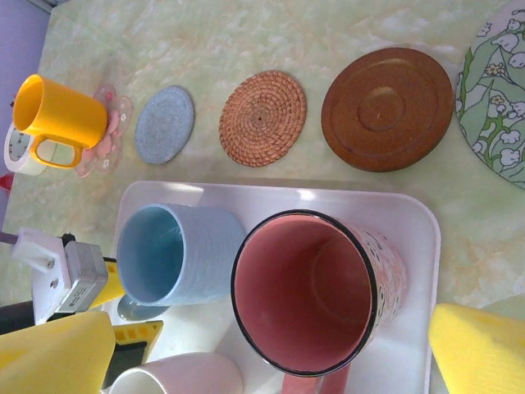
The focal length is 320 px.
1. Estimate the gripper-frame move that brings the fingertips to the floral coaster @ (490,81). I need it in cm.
17.2cm to the right; 5.1cm up; 19.0cm forward.
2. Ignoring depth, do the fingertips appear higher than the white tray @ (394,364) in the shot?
Yes.
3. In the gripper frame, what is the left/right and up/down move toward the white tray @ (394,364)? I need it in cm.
9.9cm to the right; 14.8cm down.
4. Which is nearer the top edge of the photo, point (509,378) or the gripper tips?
The gripper tips.
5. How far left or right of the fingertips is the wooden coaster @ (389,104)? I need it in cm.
10.6cm to the right.
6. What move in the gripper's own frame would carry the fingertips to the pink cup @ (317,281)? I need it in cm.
4.4cm to the right; 11.1cm down; 15.4cm forward.
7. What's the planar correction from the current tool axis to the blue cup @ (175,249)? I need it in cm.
10.3cm to the left; 13.4cm down.
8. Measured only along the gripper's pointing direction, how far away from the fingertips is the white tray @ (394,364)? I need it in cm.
About 9.9cm.
